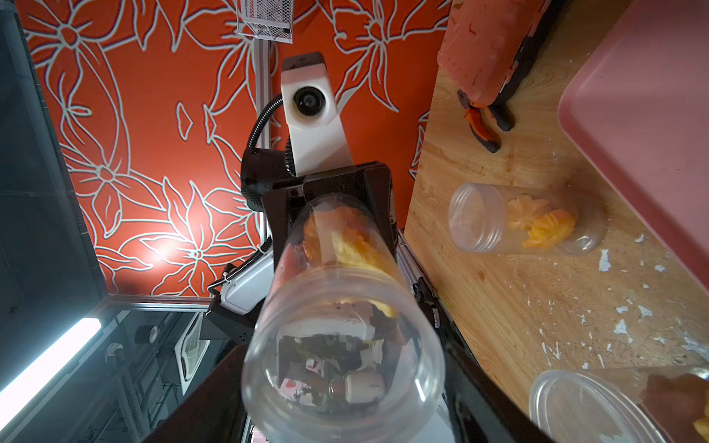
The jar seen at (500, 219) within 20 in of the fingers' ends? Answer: Yes
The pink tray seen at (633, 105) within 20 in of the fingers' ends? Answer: Yes
